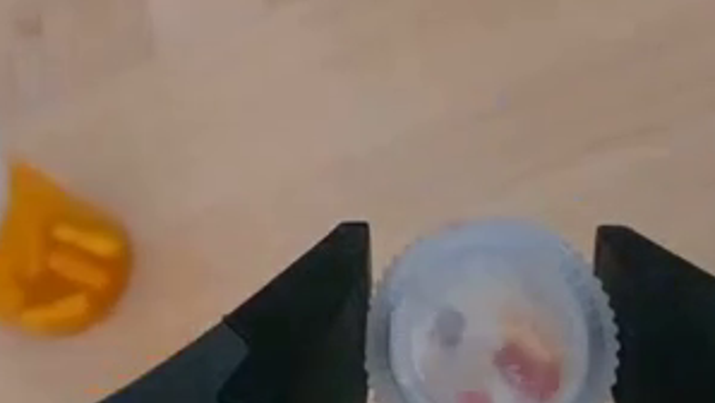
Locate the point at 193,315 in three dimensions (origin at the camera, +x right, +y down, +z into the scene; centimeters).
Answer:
(-4.4, 3.0, 21.6)

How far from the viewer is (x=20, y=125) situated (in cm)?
25.2

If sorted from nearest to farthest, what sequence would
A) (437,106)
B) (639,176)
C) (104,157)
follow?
(639,176) → (437,106) → (104,157)

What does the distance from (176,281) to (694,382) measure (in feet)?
0.55

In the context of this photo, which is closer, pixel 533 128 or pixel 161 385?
pixel 161 385

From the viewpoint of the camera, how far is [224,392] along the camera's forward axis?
0.07 meters

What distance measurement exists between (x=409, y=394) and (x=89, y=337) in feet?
0.50

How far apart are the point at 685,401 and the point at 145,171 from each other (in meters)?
0.19

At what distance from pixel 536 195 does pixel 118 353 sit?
12.0 cm

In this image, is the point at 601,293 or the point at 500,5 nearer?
the point at 601,293

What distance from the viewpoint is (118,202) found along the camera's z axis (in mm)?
234

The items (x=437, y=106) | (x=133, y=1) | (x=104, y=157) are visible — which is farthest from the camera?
(x=133, y=1)

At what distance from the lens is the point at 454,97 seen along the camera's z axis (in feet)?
0.71

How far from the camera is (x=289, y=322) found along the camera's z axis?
7.8 centimetres

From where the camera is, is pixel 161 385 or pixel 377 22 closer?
pixel 161 385

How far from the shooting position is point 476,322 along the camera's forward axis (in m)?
0.09

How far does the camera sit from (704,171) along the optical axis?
0.633 feet

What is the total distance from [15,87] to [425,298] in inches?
10.75

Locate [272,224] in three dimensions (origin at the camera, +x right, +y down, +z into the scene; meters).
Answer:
(-0.023, 0.006, 0.219)

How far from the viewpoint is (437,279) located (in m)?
0.09

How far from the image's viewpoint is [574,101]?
20.8 centimetres

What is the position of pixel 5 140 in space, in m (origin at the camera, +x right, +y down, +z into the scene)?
(-0.110, -0.020, 0.251)

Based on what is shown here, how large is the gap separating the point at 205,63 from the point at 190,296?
73 mm
